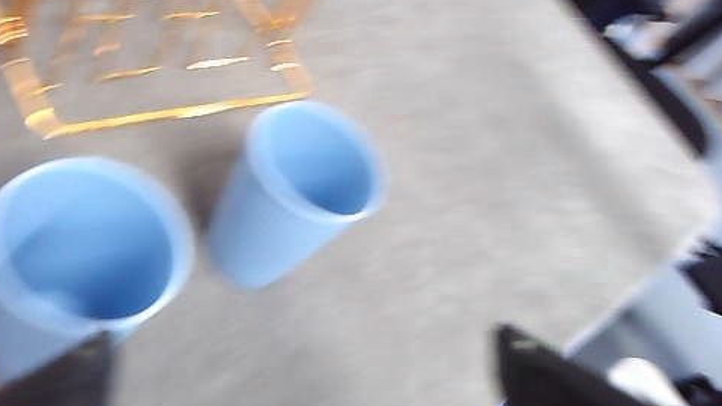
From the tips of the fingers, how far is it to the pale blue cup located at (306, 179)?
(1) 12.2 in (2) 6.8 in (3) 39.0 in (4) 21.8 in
1
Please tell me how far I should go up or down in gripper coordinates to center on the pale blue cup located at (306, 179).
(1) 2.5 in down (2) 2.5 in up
1
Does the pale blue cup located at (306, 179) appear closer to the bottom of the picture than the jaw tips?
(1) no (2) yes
1
